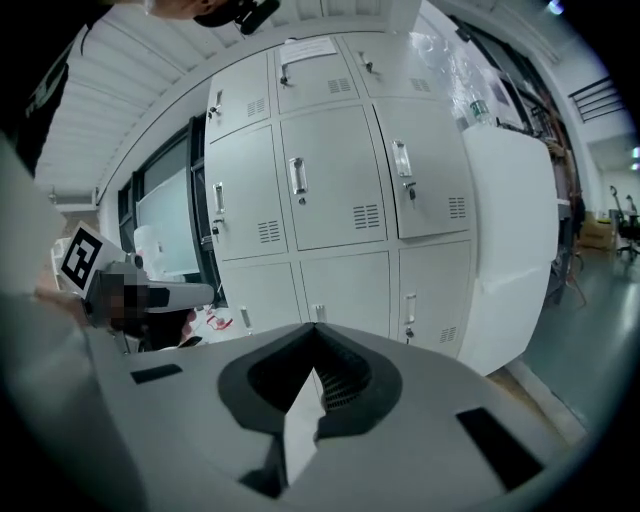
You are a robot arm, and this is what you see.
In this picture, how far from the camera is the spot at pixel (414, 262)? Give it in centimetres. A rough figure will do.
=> 40
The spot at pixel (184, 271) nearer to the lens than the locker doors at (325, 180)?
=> No.
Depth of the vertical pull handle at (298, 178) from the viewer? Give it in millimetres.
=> 405
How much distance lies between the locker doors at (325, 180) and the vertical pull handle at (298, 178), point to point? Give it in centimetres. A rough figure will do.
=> 8
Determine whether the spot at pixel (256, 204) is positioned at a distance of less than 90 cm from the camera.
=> Yes.
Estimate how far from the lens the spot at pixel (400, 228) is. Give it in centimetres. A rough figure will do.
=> 38
